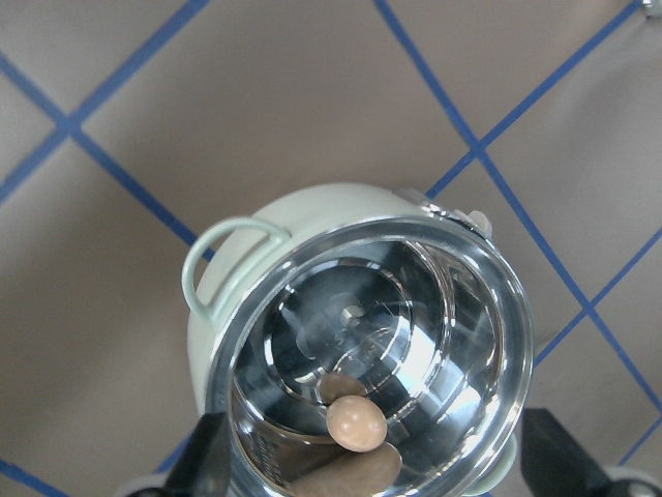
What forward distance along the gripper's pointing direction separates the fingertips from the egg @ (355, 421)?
approximately 8.0 inches

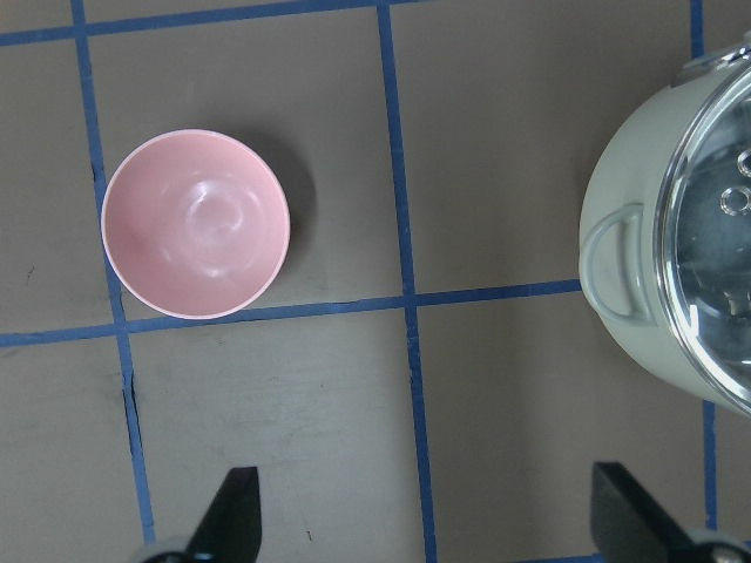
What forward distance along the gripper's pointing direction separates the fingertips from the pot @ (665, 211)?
approximately 5.9 inches

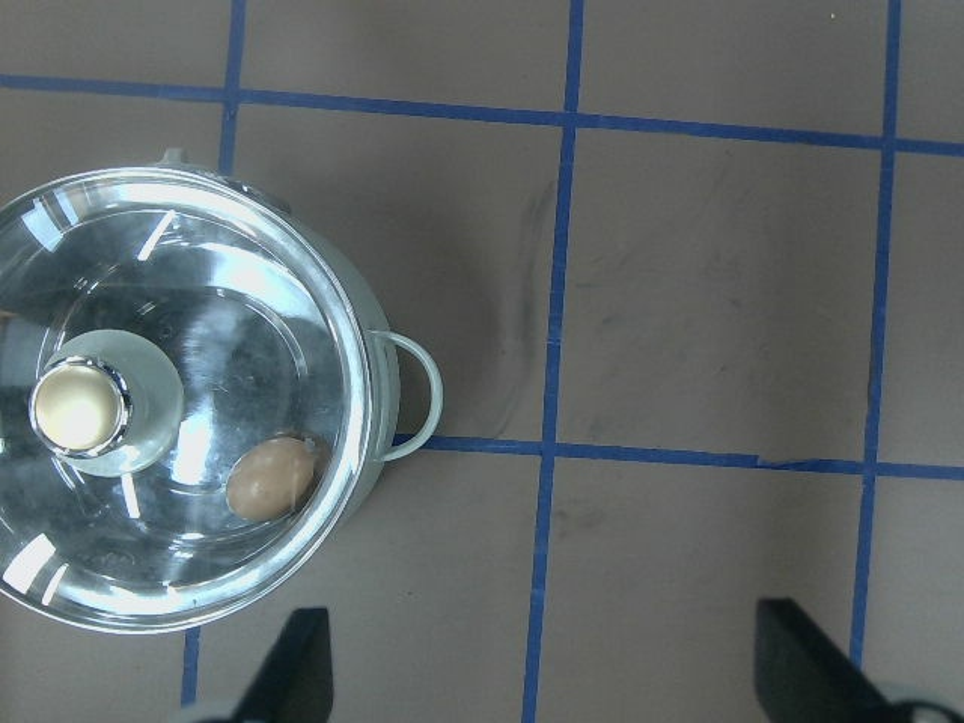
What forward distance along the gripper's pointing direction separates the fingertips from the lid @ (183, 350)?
approximately 10.9 inches

